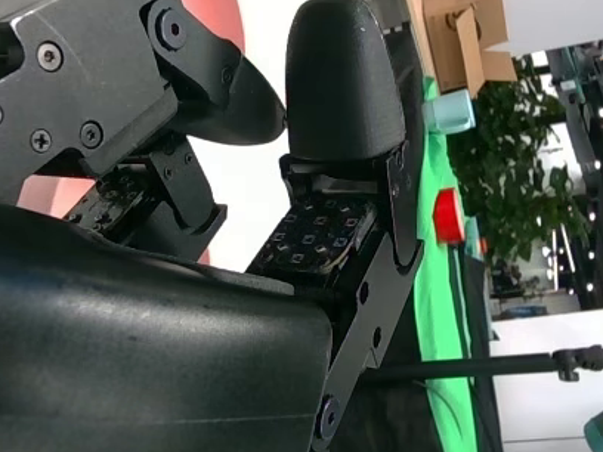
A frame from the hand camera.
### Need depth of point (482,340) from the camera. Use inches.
That's 56.0 in.

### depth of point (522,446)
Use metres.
2.474 m or so.

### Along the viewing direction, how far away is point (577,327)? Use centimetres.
Maybe 223.8 cm.

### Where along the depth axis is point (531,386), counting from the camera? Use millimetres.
I'd estimate 2495 mm.

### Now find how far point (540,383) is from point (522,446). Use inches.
About 10.8 in apart.

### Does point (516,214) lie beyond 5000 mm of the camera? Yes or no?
no

